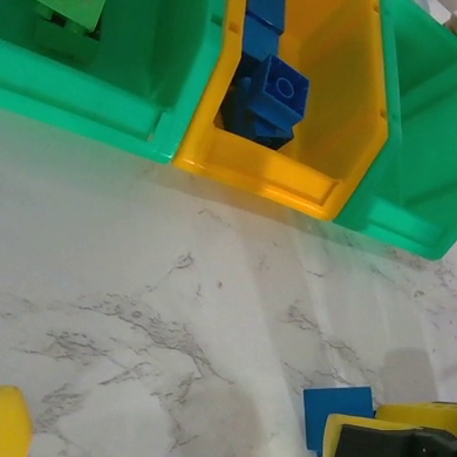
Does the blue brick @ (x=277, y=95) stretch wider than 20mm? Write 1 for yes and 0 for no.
1
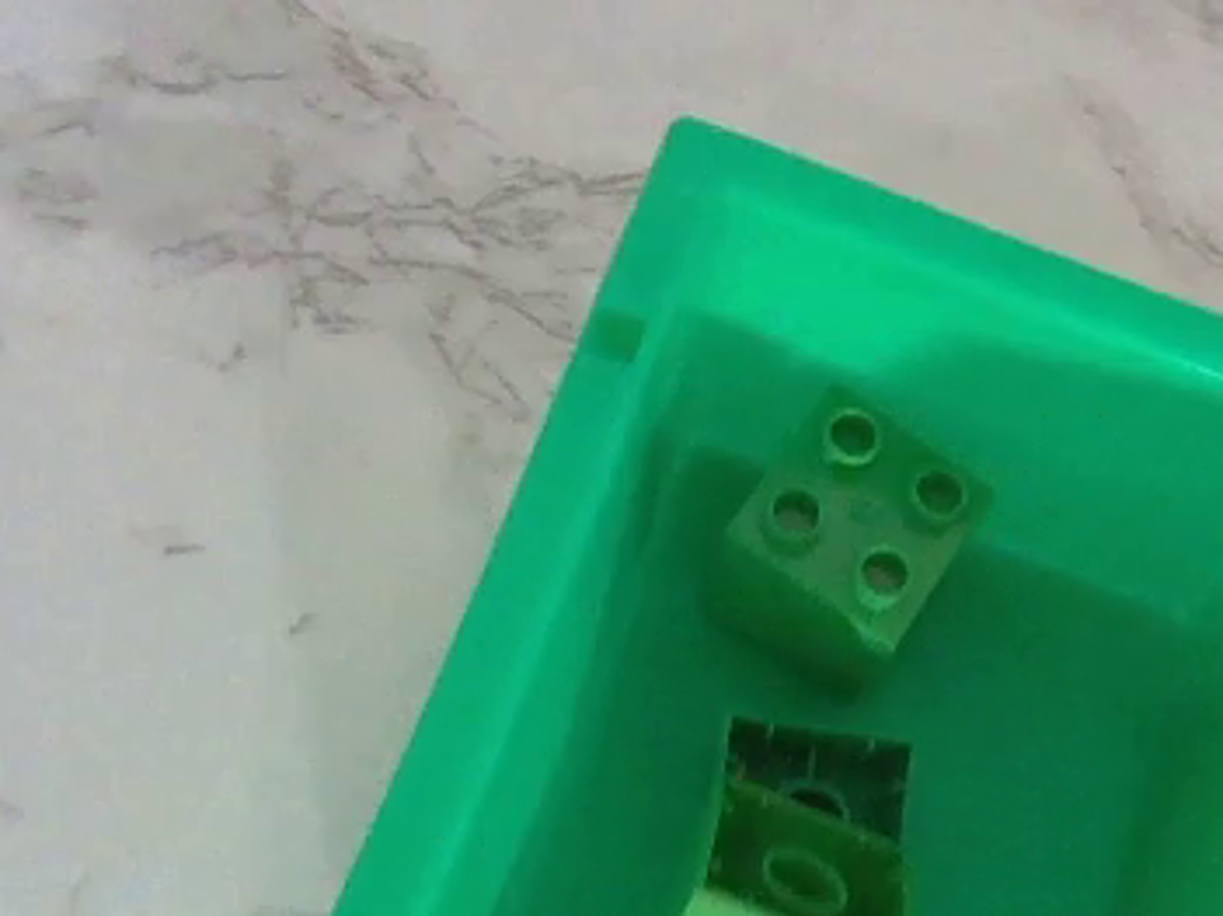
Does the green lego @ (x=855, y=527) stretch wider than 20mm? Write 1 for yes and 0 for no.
1
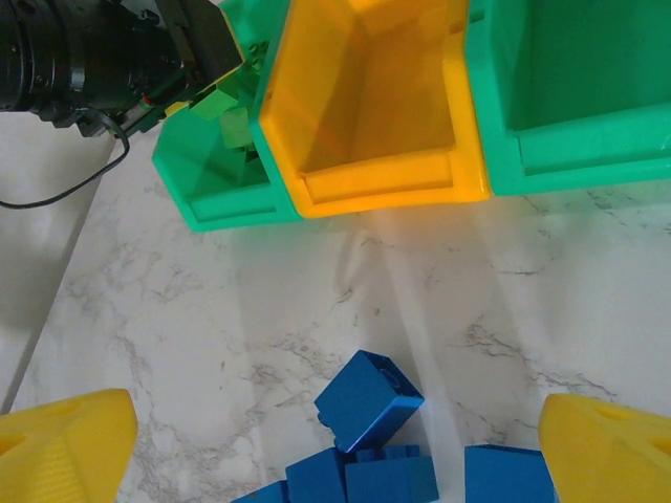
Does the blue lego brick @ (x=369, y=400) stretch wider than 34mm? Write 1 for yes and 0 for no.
1
